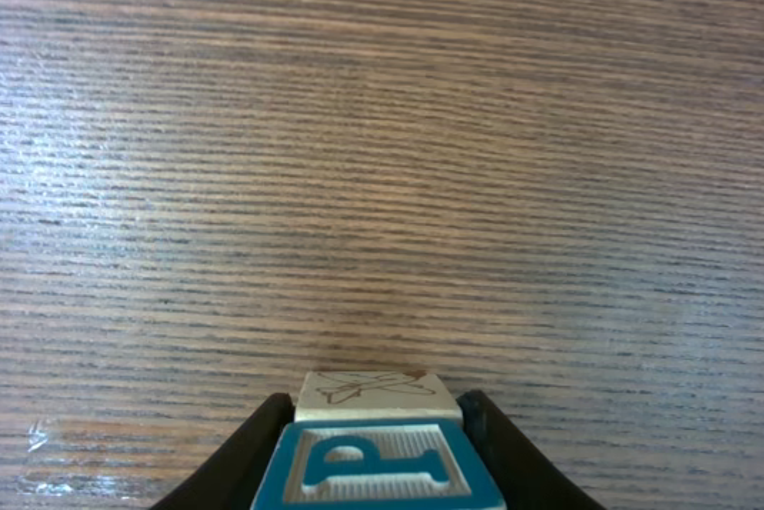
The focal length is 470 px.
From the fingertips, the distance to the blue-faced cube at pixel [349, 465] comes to 3 cm.
